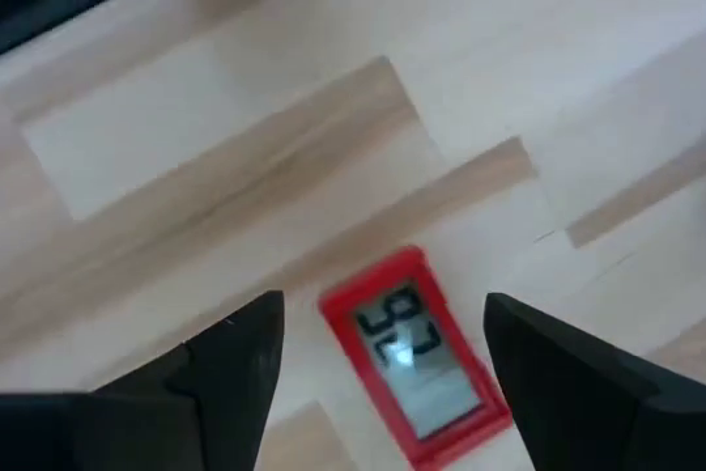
The end effector reaches the red timer with its fingertips after moving 16 mm to the right, 36 mm down and 19 mm forward.
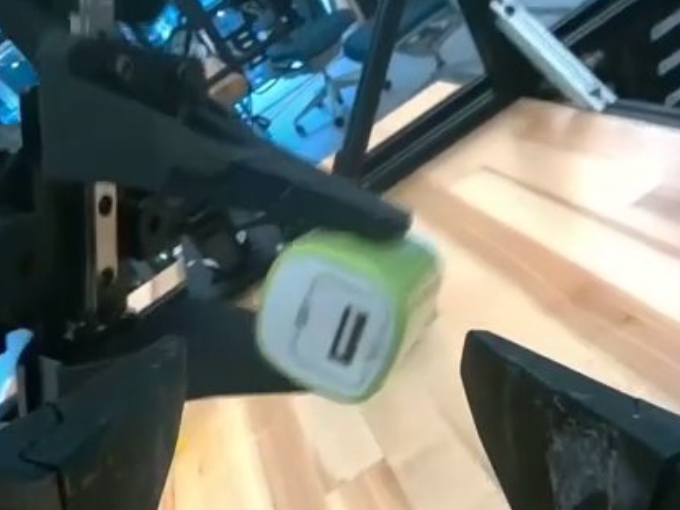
The end effector reaches the green-and-white USB charger with its fingertips after moving 2 mm to the right, 14 mm up and 7 mm back.
